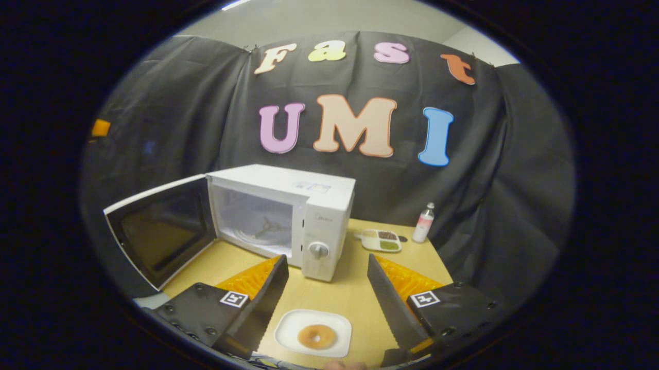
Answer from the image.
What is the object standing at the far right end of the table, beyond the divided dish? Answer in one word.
Bottle
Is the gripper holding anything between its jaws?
No, the jaws are open and empty.
distance the small bottle at <424, 222> and the divided dish at <381, 240>
0.196 meters.
Which is the more distant of the surface at <349, 101> and the surface at <259, 104>?
The surface at <259, 104>.
What depth does the camera see the small bottle at <424, 222> at?
0.576 meters.
depth from camera for the divided dish at <381, 240>
0.588 meters.
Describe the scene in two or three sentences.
A white microwave with its door open stands on a light wooden table, with a donut on a white plate in front of it and a divided dish and a bottle to its right. Black curtains hang behind, with colourful letters on them spelling "Fast UMI". The two orange and black jaws of a gripper reach in from the bottom of the view.
